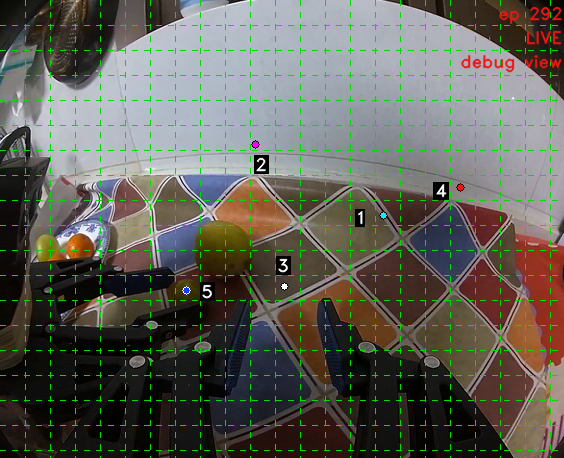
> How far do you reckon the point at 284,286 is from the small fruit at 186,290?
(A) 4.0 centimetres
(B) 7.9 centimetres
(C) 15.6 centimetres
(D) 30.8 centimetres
(B)
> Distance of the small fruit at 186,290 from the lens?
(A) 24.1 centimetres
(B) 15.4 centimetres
(B)
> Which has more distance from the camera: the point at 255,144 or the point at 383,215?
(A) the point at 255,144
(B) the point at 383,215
(A)
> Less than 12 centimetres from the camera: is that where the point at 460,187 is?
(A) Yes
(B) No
(B)
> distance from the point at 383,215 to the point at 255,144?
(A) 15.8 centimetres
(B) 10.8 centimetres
(A)
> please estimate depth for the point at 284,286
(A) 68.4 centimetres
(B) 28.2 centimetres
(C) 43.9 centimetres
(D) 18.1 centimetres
(D)
